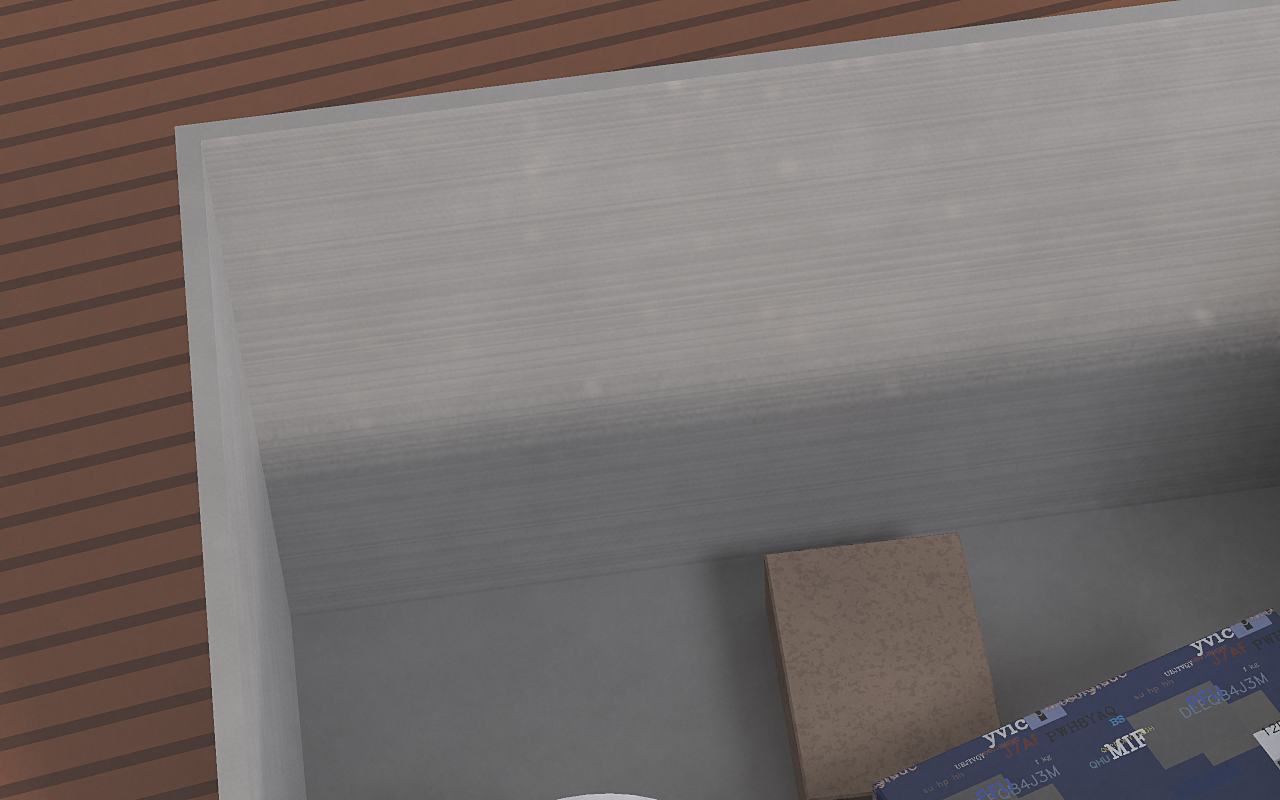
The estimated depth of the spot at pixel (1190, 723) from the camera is 106.1cm.
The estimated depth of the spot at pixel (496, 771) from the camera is 114.9cm.
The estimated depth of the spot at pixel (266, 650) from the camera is 103.1cm.
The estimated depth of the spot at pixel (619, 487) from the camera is 117.0cm.
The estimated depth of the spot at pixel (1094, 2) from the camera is 138.8cm.
